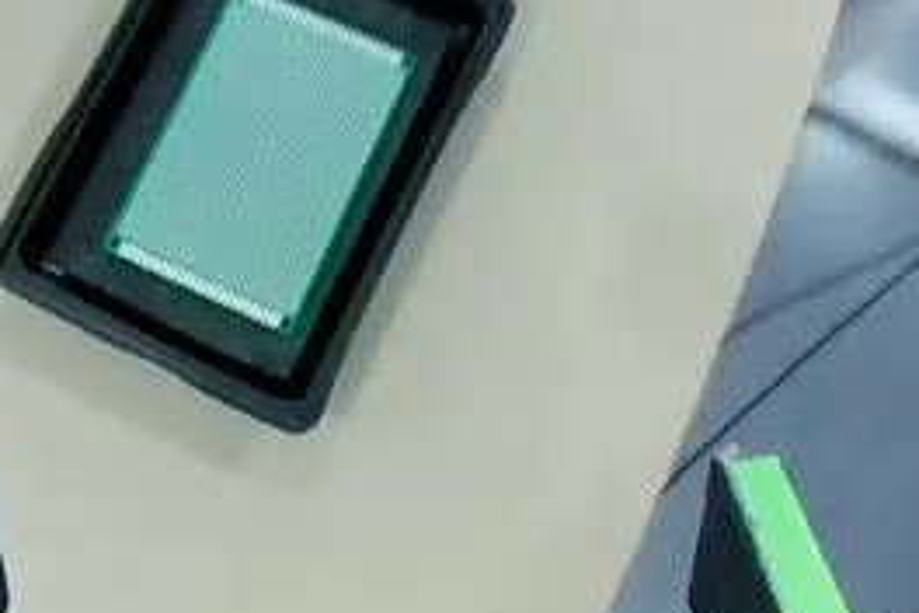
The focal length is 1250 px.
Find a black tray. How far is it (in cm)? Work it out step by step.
Location: (402, 29)
Edge pixels: (98, 62), (406, 216)
Span in pixels = √((406 − 98)² + (216 − 62)²) = 344 px
Actual span ≈ 13.3 cm
Distance = focal length × actual span ÷ span in pixels = 1250 × 13.3 ÷ 344 = 48.3 cm
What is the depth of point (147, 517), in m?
0.472
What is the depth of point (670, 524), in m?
1.277
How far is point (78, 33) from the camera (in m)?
0.513
